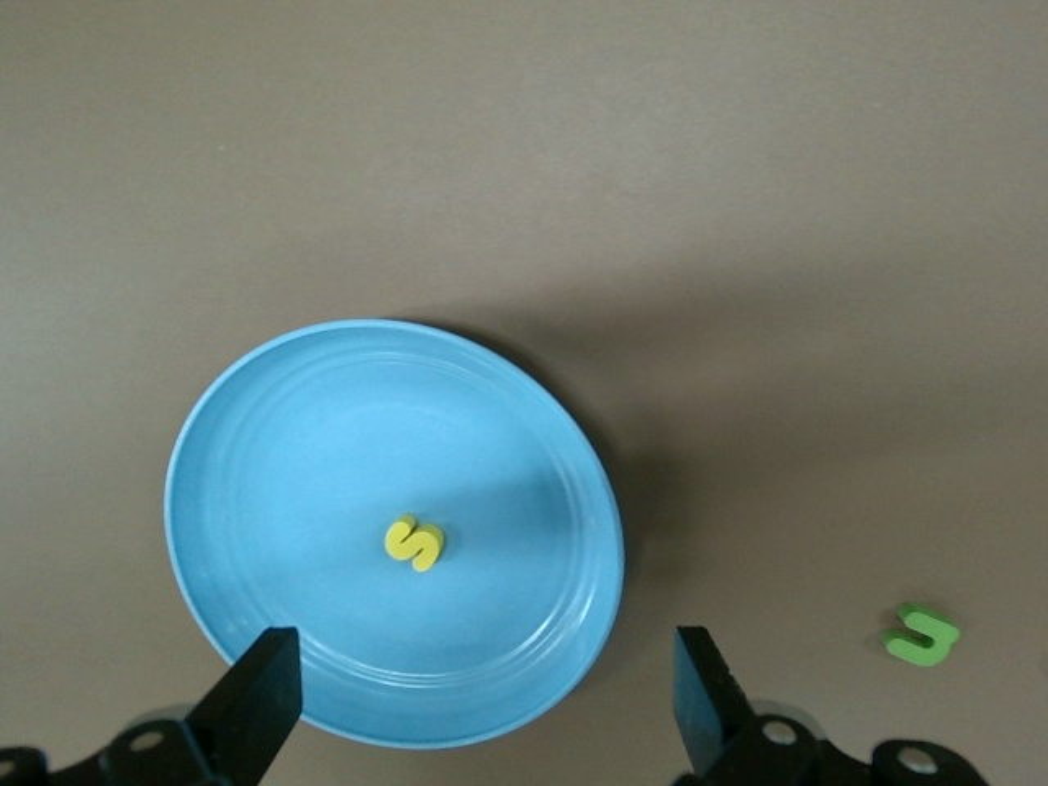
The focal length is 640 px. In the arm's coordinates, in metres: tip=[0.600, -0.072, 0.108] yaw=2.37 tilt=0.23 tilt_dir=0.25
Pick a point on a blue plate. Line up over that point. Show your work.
Blue plate: at (280, 475)
Going straight down, the gripper lands at: (536, 475)
Offset right in the image ≈ -0.116 m
Offset up in the image ≈ -0.004 m
Image right, in the arm's axes = (cos(yaw), sin(yaw)) = (cos(2.37), sin(2.37)) = (-0.717, 0.697)
Image up, in the arm's axes = (-sin(yaw), cos(yaw)) = (-0.697, -0.717)
Move = offset right × image right + offset up × image up = -0.116 × (-0.717, 0.697) + (-0.004) × (-0.697, -0.717) = (0.086, -0.078) m
Goal = tip + move = (0.600, -0.072) + (0.086, -0.078) = (0.686, -0.150) m
Distance to move = √(0.086² + (-0.078)²) = 0.116 m
Lined up before the move (within 0.02 m)? 0.116 ≥ 0.02, so no
